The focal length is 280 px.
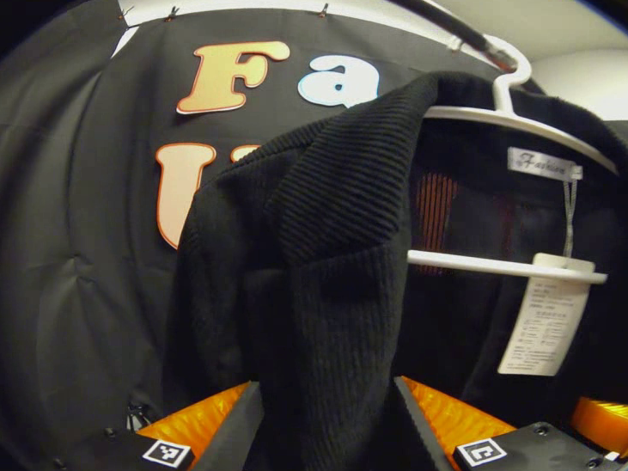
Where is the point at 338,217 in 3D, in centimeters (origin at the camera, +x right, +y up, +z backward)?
(1.0, 0.9, -11.2)

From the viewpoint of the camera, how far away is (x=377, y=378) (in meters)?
0.102

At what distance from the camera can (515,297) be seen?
4.89 inches

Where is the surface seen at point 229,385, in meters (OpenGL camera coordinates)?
(-0.056, -0.107, -0.145)

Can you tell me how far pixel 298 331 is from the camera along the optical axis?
0.116m

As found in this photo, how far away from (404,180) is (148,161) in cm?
69.5

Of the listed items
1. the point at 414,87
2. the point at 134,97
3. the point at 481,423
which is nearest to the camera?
the point at 481,423

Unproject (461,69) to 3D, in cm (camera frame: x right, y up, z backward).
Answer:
(50.1, 68.7, -69.4)

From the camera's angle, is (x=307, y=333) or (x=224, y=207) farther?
(x=224, y=207)

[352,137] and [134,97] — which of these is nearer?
[352,137]

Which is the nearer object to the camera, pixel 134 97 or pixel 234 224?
pixel 234 224

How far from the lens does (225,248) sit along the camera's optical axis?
0.486 feet

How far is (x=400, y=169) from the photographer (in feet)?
0.347

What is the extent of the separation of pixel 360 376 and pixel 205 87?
783 millimetres

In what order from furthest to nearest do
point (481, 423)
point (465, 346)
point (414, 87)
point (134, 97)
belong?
point (134, 97) > point (465, 346) > point (414, 87) > point (481, 423)

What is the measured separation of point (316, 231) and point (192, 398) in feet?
0.577

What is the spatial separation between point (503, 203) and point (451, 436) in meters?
0.135

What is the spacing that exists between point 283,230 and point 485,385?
0.175m

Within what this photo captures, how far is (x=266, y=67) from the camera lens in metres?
0.621

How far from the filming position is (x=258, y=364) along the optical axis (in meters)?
0.139

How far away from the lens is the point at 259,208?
0.146 meters

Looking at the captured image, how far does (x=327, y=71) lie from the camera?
2.105 feet
